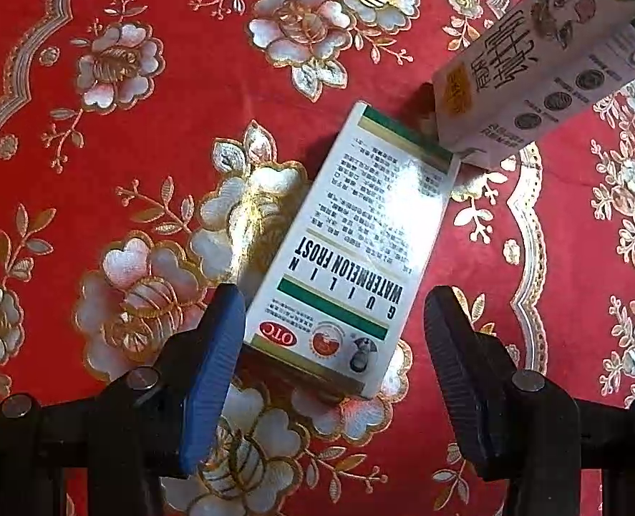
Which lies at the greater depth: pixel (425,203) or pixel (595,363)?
pixel (595,363)
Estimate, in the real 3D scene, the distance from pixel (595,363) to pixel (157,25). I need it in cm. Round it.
28
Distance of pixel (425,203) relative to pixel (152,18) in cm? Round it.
16
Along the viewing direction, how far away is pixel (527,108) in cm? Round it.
15
